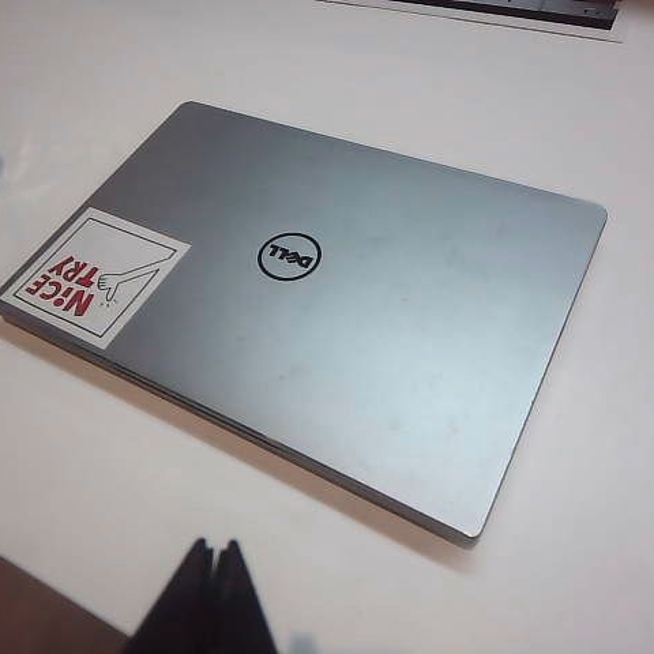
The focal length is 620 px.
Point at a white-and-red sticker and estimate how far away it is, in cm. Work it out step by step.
Position in the image: (97, 273)
Edges: (52, 323), (136, 224)
Size in the image = √((136 - 52)² + (323 - 224)²) = 130 px
Physical size ≈ 8.8 cm
Depth = focal length · physical size / size in the image = 620 · 8.8 / 130 = 42.0 cm
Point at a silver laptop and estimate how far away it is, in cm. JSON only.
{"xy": [354, 305], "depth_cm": 36.2}
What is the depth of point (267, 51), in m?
0.568
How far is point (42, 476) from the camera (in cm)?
34.6
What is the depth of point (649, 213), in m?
0.399
